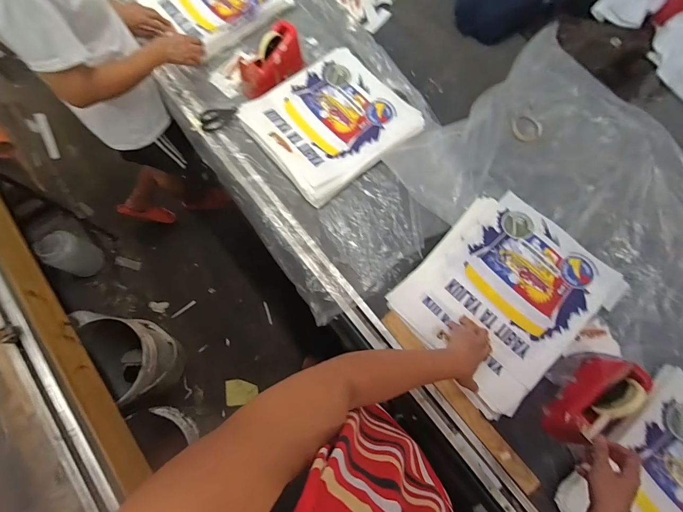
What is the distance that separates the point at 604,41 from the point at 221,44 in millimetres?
1222

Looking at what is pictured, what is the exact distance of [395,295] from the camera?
2.546ft

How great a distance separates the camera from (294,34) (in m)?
0.918

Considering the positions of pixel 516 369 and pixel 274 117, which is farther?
pixel 274 117

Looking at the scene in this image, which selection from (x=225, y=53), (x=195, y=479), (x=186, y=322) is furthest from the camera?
(x=186, y=322)

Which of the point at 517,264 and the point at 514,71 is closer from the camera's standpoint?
the point at 517,264

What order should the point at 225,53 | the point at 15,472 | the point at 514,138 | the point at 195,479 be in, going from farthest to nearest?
the point at 225,53 > the point at 514,138 > the point at 15,472 > the point at 195,479

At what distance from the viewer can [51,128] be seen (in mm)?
1880

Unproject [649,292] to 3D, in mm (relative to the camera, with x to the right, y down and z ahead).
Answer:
(696, 83, 753)

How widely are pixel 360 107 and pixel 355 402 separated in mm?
792

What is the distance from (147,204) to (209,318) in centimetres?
60.6

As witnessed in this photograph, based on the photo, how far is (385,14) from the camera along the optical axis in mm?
1105

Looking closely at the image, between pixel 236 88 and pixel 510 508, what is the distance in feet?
4.029

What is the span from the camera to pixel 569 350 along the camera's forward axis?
725 millimetres

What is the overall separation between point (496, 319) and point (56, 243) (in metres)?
1.706

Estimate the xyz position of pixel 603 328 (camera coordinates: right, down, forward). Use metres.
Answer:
(0.577, 0.159, 0.736)

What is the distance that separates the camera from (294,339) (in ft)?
5.008

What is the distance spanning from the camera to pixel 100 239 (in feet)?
5.442

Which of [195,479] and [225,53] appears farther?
[225,53]

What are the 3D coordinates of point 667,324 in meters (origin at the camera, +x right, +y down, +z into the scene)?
(0.710, 0.148, 0.727)

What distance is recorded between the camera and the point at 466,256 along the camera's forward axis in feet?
2.580

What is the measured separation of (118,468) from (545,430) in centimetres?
87.5

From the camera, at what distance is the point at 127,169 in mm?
1700
